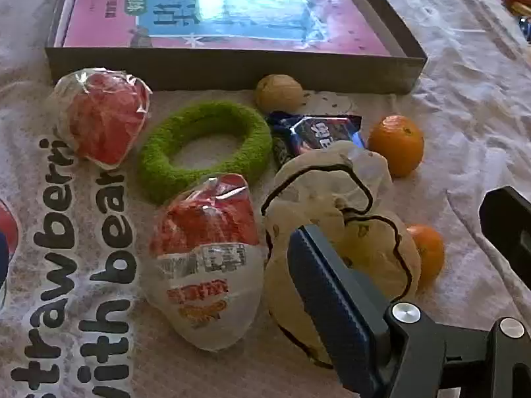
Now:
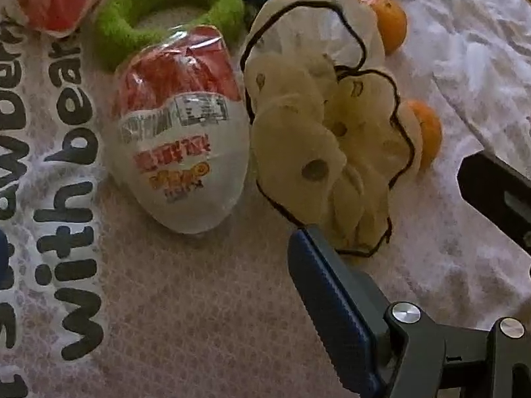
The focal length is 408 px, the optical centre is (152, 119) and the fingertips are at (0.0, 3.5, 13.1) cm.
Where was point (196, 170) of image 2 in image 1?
[215, 306]
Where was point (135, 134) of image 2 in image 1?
[168, 273]
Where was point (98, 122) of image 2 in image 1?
[137, 246]
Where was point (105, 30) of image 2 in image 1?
[147, 166]
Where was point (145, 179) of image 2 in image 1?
[175, 308]
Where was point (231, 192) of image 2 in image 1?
[245, 321]
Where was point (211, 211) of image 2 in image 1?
[227, 336]
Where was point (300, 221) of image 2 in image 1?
[304, 344]
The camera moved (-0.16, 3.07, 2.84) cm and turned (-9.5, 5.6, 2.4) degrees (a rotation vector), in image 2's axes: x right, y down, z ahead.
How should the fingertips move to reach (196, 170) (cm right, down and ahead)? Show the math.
Match in image 1: (215, 306)
Lens distortion: too large to triangulate
Depth by eye ≈ 13.2 cm
Right of the camera = (x - centre x) × depth / focal length = (196 - 152) × 13.2 / 408 = 1.4 cm
Down from the camera = (y - centre y) × depth / focal length = (170 - 119) × 13.2 / 408 = 1.6 cm
From the fingertips = (right, down, depth) - fingertips = (1.4, 1.6, 13.2) - (0.0, 3.5, 13.1) = (1.4, -1.9, 0.1) cm
Between the fingers? maybe
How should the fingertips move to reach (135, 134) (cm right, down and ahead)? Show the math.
Match in image 1: (168, 273)
Lens distortion: too large to triangulate
Depth by eye ≈ 13.9 cm
Right of the camera = (x - centre x) × depth / focal length = (135 - 152) × 13.9 / 408 = -0.6 cm
Down from the camera = (y - centre y) × depth / focal length = (134 - 119) × 13.9 / 408 = 0.5 cm
From the fingertips = (right, down, depth) - fingertips = (-0.6, 0.5, 13.9) - (0.0, 3.5, 13.1) = (-0.6, -3.0, 0.8) cm
Between the fingers? no
